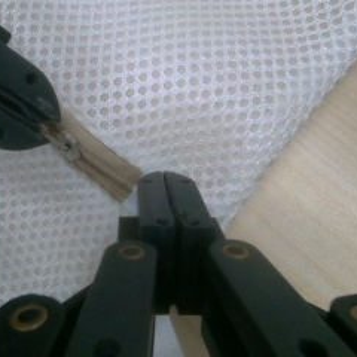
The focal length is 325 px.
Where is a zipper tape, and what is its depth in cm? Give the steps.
Location: (106, 164)
Edges: (78, 169), (100, 142)
Size in the image = √((100 − 78)² + (169 − 142)²) = 35 px
Physical size ≈ 1.2 cm
Distance = focal length × physical size / size in the image = 325 × 1.2 / 35 = 11.1 cm
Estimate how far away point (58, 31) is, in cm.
11.8
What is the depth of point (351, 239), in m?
0.104
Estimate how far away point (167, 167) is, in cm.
10.6
